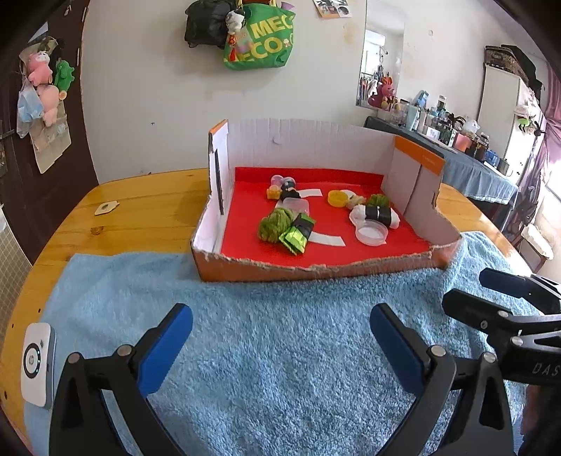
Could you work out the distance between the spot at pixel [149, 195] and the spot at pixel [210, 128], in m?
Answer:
0.949
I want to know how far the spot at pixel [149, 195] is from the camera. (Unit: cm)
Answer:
31.9
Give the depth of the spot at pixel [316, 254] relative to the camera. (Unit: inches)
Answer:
8.6
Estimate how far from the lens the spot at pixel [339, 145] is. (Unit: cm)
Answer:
30.7
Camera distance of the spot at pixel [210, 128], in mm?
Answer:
1055
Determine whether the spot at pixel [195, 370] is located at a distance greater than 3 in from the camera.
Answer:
yes
